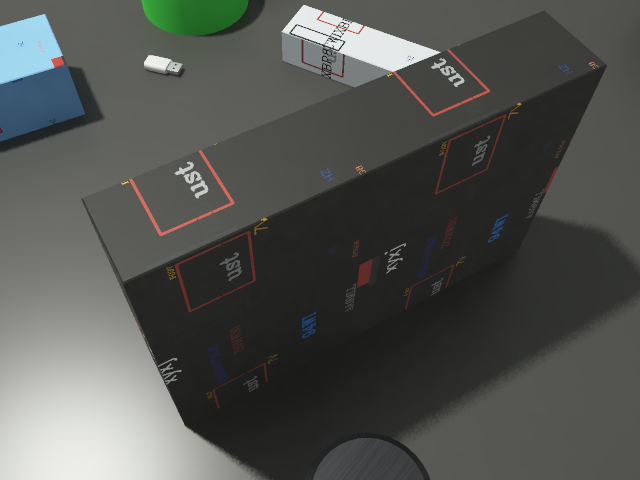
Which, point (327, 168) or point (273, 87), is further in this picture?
point (273, 87)

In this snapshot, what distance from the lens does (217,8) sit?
687 mm

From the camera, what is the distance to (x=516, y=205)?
1.616ft

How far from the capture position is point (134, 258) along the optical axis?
0.32 m

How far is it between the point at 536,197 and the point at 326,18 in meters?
0.29

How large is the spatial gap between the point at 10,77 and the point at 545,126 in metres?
0.43

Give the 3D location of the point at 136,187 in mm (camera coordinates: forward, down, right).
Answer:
(346, -26, -92)

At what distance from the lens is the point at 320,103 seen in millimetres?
380

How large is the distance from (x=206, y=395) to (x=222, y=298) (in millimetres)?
115

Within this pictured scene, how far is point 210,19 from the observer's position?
2.273 ft

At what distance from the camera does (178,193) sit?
34.4 cm

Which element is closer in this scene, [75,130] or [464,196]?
[464,196]

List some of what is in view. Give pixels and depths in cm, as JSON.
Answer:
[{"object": "USB stick", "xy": [162, 65], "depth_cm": 66.7}]

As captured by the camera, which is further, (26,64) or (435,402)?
(26,64)

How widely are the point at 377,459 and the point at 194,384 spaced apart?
0.461ft

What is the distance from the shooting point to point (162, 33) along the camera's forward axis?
0.70m

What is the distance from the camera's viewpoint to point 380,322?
52.8 cm

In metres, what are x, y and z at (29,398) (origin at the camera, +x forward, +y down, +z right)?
(0.490, 0.113, -0.206)
